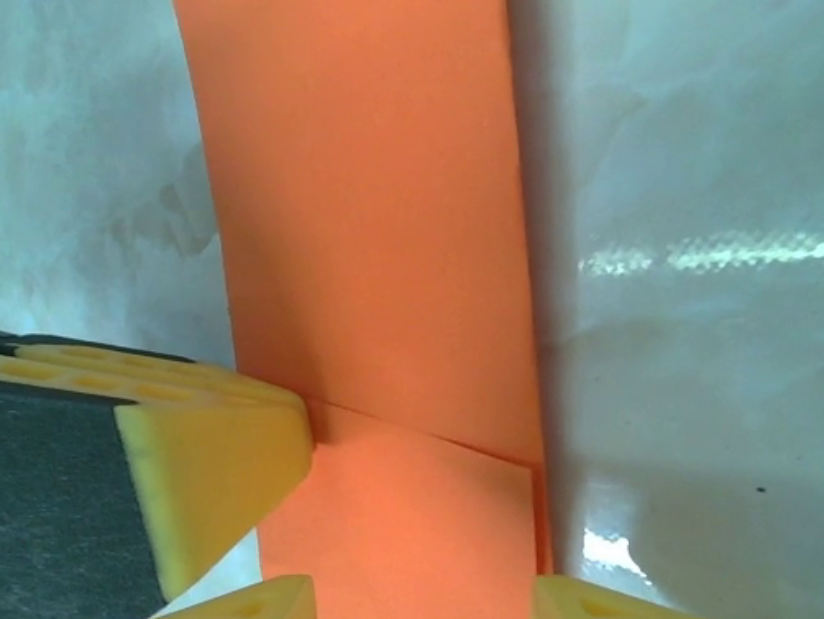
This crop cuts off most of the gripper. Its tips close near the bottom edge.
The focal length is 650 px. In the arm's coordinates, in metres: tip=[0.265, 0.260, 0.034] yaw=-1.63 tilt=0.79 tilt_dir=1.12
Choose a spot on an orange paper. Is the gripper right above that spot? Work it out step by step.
Orange paper: pixel (407, 526)
Where the gripper would land: (526, 545)
Gap right in the picture ≈ -0.028 m
Gap up in the picture ≈ -0.005 m, ignoring height (the point only appears above the landing spot because of the viewpoint)
Picture right, in the arm's axes = (cos(yaw), sin(yaw)) = (cos(-1.63), sin(-1.63)) = (-0.059, -0.998)
Picture up, in the arm's axes = (-sin(yaw), cos(yaw)) = (0.998, -0.059)
Move = gap right * picture right + gap up * picture up = -0.028 * (-0.059, -0.998) + (-0.005) * (0.998, -0.059) = (-0.003, 0.028) m
New position = tip + move = (0.265, 0.260) + (-0.003, 0.028) = (0.262, 0.288) m
Distance to move = sqrt((-0.003)^2 + 0.028^2) = 0.028 m
Lined up (within 0.02 m)? 0.028 >= 0.02, so no
